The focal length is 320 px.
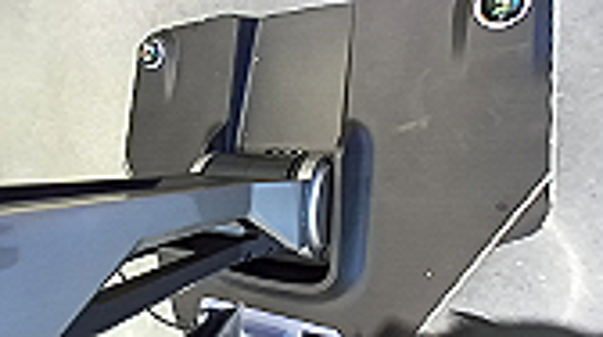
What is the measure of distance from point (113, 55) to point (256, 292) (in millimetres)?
922

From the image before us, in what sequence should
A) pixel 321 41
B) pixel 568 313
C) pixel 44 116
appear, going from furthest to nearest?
pixel 44 116 > pixel 568 313 > pixel 321 41

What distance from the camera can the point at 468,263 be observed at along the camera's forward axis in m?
0.352

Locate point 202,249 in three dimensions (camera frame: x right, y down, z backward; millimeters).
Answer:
(-81, 67, -268)

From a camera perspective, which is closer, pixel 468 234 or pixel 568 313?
pixel 468 234

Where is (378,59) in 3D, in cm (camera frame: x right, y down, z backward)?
(10.0, -14.1, -41.7)

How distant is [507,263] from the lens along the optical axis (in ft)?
1.937

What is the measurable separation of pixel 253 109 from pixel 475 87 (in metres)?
0.326

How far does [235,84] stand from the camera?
528mm

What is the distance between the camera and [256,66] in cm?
55.0

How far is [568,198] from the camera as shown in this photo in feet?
1.821

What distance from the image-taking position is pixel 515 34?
360 mm

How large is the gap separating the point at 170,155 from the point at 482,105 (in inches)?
18.59

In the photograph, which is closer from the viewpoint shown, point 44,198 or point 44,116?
point 44,198

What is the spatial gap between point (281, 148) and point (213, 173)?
139 mm

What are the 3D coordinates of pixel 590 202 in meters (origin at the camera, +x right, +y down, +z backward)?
(0.487, 0.057, -0.544)

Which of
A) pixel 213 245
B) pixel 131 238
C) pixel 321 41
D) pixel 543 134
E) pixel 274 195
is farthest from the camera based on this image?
pixel 321 41

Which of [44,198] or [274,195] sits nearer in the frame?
[44,198]

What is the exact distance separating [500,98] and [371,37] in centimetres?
17.2

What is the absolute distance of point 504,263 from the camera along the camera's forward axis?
1.943 feet

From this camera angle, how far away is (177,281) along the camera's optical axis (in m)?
0.220

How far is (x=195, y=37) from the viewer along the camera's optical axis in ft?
1.834

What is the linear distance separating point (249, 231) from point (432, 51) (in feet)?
0.990
